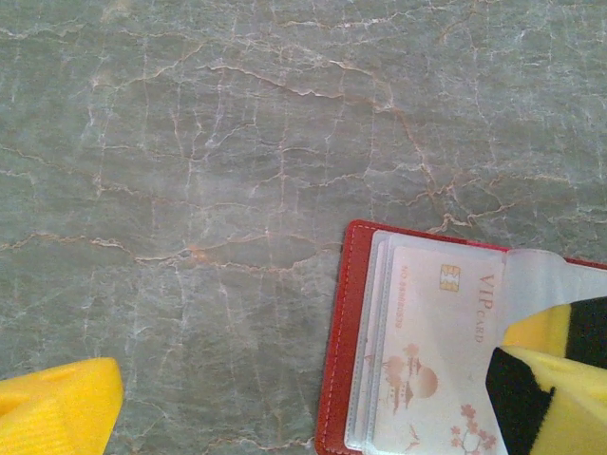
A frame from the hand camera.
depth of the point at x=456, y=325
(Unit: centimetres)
16.6 cm
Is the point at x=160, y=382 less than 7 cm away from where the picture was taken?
No
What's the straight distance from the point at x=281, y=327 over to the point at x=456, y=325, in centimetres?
7.8 cm
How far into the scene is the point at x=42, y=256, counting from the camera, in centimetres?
17.2 cm
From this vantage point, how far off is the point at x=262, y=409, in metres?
0.163 m
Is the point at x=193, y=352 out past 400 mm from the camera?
No
